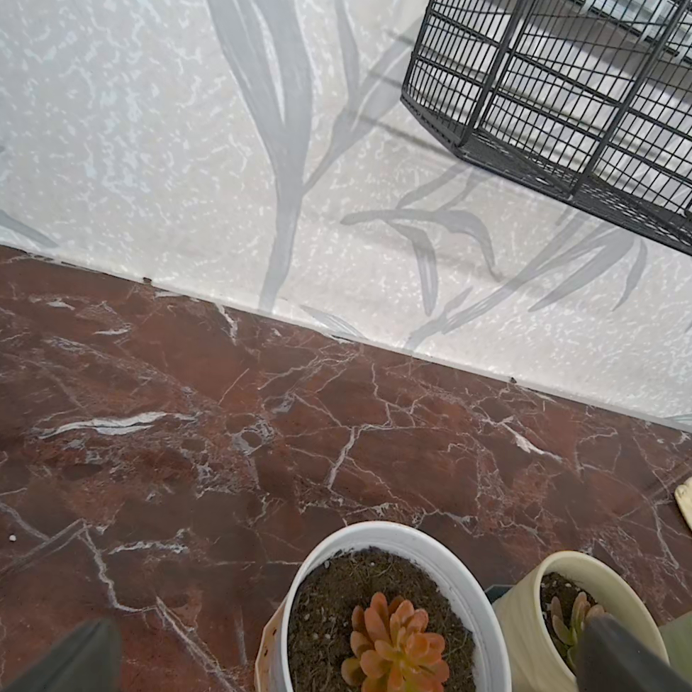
**How far forward, along the gripper's axis, is the orange succulent from the tips of the jaws? Use inches. Roughly is fine.**
4 in along the approach axis.

**Figure out if the end effector must move up or down in its own image frame to point at the orange succulent.**
Head down to aim at the orange succulent.

**Looking at the image, is the orange succulent situated on the gripper's left or right?**
The answer is right.

